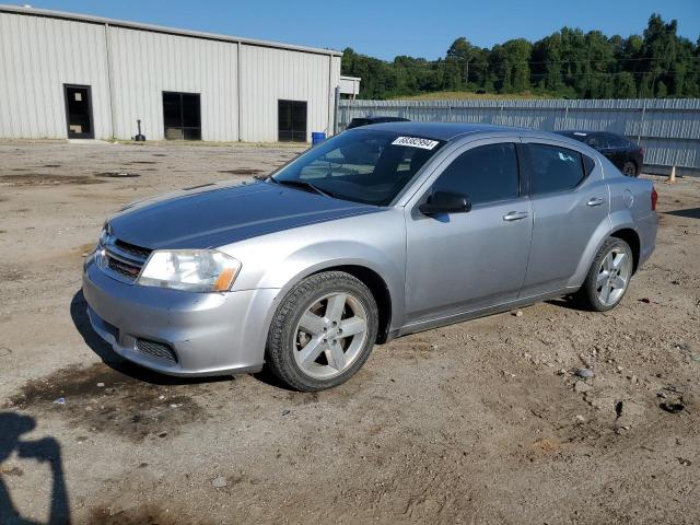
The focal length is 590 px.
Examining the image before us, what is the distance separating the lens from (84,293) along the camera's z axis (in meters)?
3.90

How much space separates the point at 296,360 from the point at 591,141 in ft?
46.9

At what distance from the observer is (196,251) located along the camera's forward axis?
3.32m

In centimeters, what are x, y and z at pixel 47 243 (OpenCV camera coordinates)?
(-373, -24, 730)

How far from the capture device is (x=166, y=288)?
3.31 metres

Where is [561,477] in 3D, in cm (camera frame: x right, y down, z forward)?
(108, 109, 301)

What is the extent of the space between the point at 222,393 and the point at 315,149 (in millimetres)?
2353

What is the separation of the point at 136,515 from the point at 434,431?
164 centimetres

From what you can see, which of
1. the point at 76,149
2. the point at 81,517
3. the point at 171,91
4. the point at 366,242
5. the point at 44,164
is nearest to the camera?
the point at 81,517

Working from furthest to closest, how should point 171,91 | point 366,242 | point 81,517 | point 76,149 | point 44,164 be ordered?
point 171,91
point 76,149
point 44,164
point 366,242
point 81,517

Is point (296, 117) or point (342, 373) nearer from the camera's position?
point (342, 373)

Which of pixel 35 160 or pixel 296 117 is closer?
pixel 35 160

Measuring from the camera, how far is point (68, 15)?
27250 mm

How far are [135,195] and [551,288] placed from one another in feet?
30.2

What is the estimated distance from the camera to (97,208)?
1000 cm

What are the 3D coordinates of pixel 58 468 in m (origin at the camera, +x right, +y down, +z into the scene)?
(-1.41, 1.00, 2.86)

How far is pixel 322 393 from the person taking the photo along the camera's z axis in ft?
12.3

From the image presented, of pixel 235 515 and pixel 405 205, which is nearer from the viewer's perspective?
pixel 235 515

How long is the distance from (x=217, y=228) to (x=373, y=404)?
4.73 ft

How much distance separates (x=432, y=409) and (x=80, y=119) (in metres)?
30.1

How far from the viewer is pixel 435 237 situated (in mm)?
4027

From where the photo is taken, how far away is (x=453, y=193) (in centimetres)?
397

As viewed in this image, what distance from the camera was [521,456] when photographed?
10.4ft
